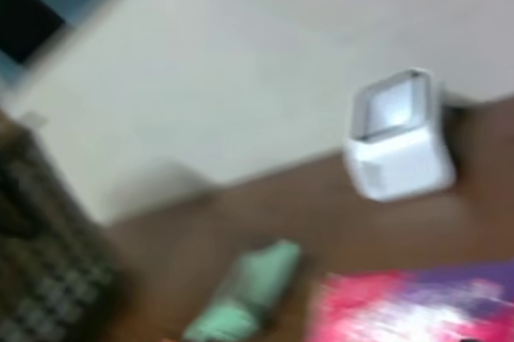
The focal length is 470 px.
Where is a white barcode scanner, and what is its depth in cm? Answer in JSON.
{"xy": [398, 157], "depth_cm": 45.9}
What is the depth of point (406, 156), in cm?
45.3
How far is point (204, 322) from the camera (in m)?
0.446
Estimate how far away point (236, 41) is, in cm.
66.2
